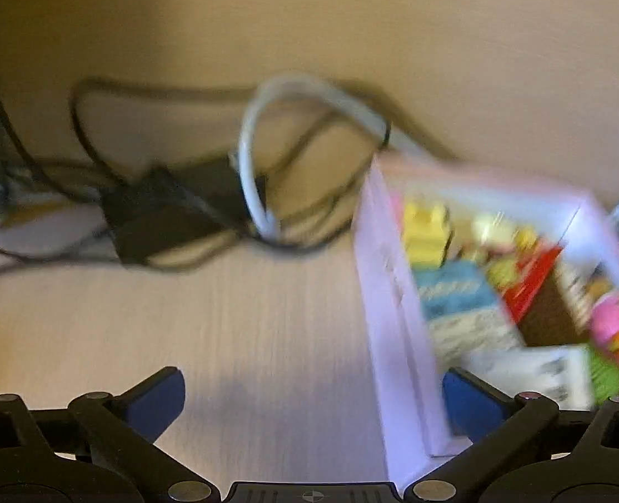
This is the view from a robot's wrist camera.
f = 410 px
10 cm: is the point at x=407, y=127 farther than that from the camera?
Yes.

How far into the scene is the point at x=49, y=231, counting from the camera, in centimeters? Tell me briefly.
About 26.4 cm from the camera.

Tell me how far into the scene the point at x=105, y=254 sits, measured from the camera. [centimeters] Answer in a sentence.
The camera is 25.7 cm from the point at x=105, y=254.

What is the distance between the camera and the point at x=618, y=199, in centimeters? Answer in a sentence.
Its depth is about 31.1 cm.

